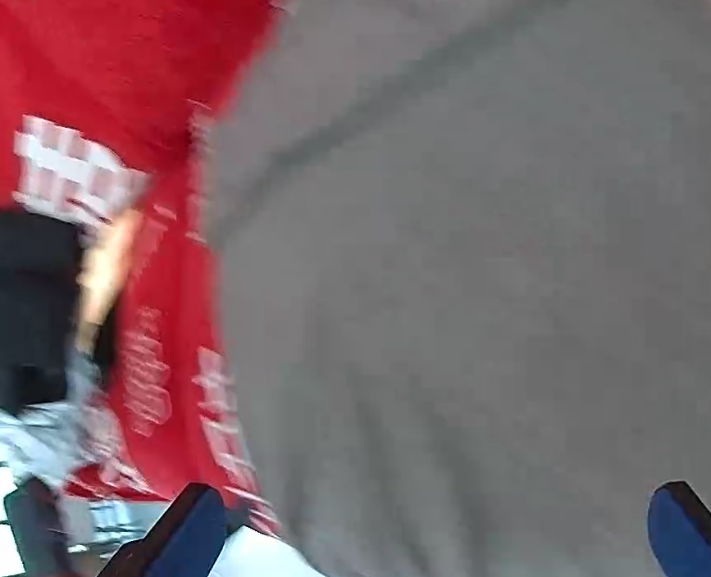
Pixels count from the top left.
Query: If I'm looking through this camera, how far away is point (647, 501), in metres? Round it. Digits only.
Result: 0.14
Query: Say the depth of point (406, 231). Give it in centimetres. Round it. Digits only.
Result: 24
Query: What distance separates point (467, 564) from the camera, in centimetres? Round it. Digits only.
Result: 21
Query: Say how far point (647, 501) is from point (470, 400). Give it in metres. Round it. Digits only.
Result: 0.08
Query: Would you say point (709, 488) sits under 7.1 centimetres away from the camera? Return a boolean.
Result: false
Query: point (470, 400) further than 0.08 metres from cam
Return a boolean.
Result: true
